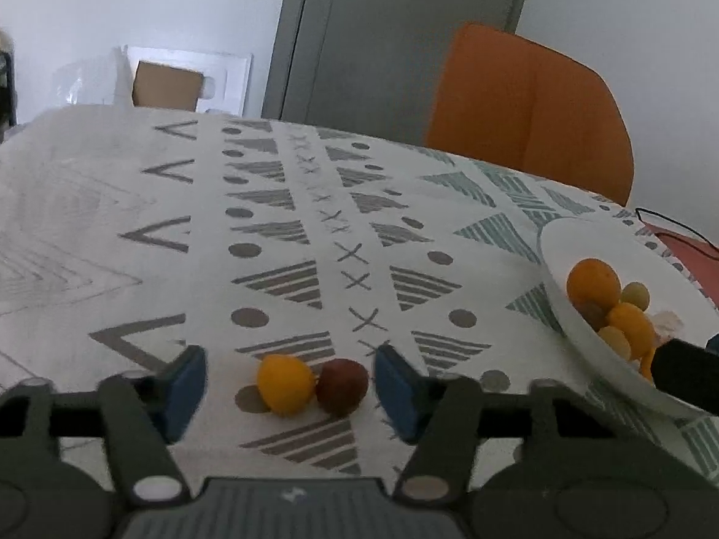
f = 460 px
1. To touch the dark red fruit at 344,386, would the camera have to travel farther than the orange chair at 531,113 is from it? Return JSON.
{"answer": "no"}
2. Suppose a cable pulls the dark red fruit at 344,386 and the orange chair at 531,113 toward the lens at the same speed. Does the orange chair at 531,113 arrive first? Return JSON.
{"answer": "no"}
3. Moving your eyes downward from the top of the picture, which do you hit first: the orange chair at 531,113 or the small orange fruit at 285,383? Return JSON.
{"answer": "the orange chair"}
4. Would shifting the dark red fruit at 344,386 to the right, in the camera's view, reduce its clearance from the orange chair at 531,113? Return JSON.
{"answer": "yes"}
